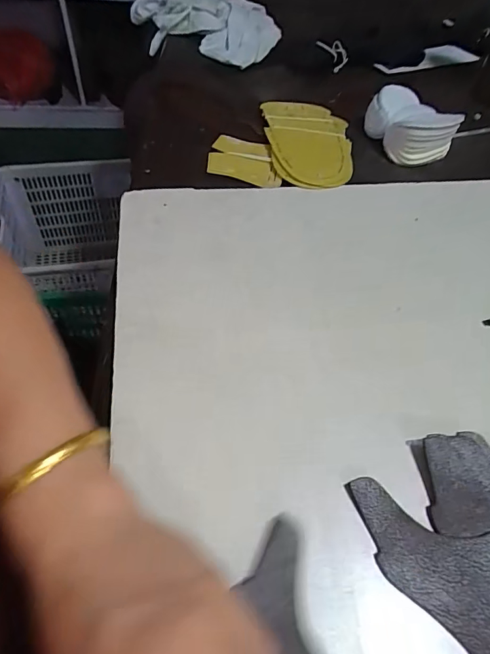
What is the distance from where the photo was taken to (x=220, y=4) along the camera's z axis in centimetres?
76.1

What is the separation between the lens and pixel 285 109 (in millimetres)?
551

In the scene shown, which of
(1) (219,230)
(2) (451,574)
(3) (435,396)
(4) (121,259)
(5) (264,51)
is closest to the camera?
(2) (451,574)

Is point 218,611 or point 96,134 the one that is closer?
point 218,611

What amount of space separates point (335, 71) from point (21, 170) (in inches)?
36.87

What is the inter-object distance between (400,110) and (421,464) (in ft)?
1.458

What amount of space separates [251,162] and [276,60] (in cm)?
31.4

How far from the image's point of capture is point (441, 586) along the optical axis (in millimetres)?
238

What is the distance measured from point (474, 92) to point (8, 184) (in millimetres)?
1192

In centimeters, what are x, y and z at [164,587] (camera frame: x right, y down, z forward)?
(-3.2, 10.4, 16.9)

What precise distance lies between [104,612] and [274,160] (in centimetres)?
44.9

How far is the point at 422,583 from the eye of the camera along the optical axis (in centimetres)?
23.9

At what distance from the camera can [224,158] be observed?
1.559 feet

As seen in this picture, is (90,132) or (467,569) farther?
(90,132)

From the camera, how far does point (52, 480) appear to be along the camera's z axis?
0.645 feet

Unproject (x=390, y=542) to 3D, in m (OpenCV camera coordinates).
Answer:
(0.086, 0.126, 0.249)

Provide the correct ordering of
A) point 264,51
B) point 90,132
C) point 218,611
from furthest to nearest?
point 90,132, point 264,51, point 218,611

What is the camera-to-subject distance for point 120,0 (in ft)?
5.656

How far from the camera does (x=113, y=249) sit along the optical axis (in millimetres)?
1472

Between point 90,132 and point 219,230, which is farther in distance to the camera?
point 90,132

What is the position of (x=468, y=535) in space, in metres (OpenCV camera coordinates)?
(0.132, 0.123, 0.250)

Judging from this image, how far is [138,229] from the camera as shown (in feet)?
1.304
